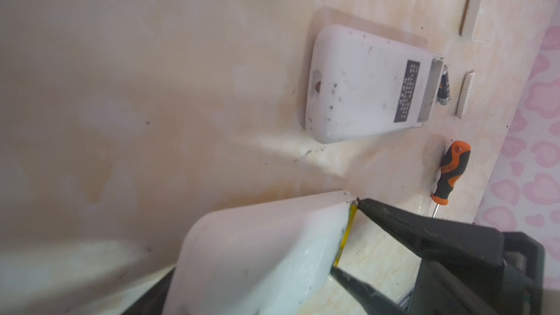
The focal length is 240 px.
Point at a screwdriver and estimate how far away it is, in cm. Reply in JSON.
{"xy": [455, 161], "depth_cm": 29.0}
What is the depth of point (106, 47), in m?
0.07
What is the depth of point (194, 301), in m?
0.07
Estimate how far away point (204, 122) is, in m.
0.09
